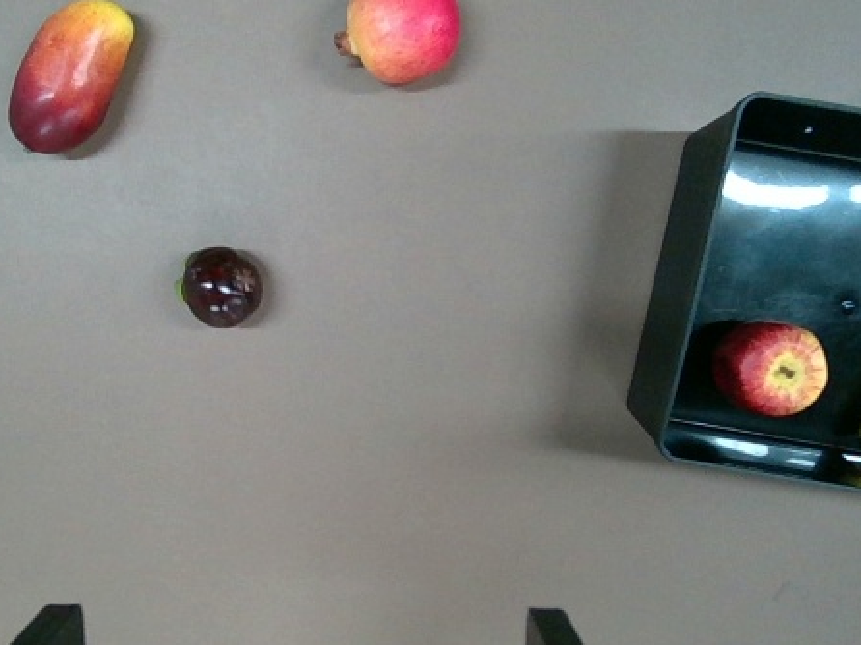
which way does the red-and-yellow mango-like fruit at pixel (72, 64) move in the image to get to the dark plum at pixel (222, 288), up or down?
down
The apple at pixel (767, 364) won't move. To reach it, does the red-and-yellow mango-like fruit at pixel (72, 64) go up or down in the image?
down
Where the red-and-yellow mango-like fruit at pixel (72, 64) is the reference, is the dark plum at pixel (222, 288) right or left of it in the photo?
right
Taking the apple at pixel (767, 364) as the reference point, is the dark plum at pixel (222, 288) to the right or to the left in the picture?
left
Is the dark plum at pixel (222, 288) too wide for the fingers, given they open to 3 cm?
yes
